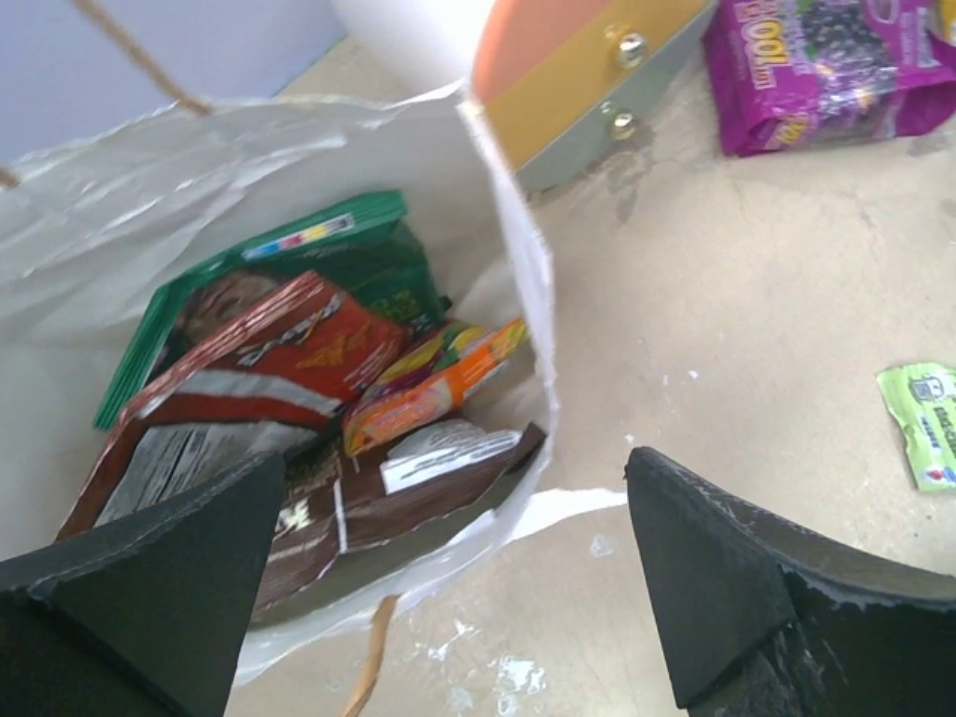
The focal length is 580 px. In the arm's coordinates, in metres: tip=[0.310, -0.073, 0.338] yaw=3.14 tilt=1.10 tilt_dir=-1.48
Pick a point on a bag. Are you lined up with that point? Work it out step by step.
Bag: pixel (111, 215)
Going straight down, the gripper lands at: (504, 482)
Gap right in the image: about -0.155 m
Gap up in the image: about 0.107 m
Image right, in the arm's axes = (cos(yaw), sin(yaw)) = (cos(3.14), sin(3.14)) = (-1.000, 0.002)
Image up, in the arm's axes = (-sin(yaw), cos(yaw)) = (-0.002, -1.000)
Move = gap right * image right + gap up * image up = -0.155 * (-1.000, 0.002) + 0.107 * (-0.002, -1.000) = (0.155, -0.107) m
Target = tip + move = (0.310, -0.073) + (0.155, -0.107) = (0.465, -0.180) m
Distance to move = sqrt(0.155^2 + (-0.107)^2) = 0.188 m
Lined up (within 0.02 m)? 0.188 >= 0.02, so no
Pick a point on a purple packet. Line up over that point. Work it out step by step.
Purple packet: pixel (804, 70)
Going straight down, the gripper lands at: (504, 482)
Gap right in the image: about 0.210 m
Gap up in the image: about 0.309 m
Image right, in the arm's axes = (cos(yaw), sin(yaw)) = (cos(3.14), sin(3.14)) = (-1.000, 0.002)
Image up, in the arm's axes = (-sin(yaw), cos(yaw)) = (-0.002, -1.000)
Move = gap right * image right + gap up * image up = 0.210 * (-1.000, 0.002) + 0.309 * (-0.002, -1.000) = (-0.211, -0.309) m
Target = tip + move = (0.310, -0.073) + (-0.211, -0.309) = (0.099, -0.382) m
Distance to move = sqrt((-0.211)^2 + (-0.309)^2) = 0.374 m
Lined up before the move (within 0.02 m)? 0.374 >= 0.02, so no
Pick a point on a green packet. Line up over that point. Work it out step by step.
Green packet: pixel (917, 389)
Going straight down, the gripper lands at: (504, 482)
Gap right in the image: about 0.275 m
Gap up in the image: about 0.075 m
Image right, in the arm's axes = (cos(yaw), sin(yaw)) = (cos(3.14), sin(3.14)) = (-1.000, 0.002)
Image up, in the arm's axes = (-sin(yaw), cos(yaw)) = (-0.002, -1.000)
Move = gap right * image right + gap up * image up = 0.275 * (-1.000, 0.002) + 0.075 * (-0.002, -1.000) = (-0.275, -0.074) m
Target = tip + move = (0.310, -0.073) + (-0.275, -0.074) = (0.035, -0.147) m
Distance to move = sqrt((-0.275)^2 + (-0.074)^2) = 0.285 m
Lined up before the move (within 0.02 m)? 0.285 >= 0.02, so no
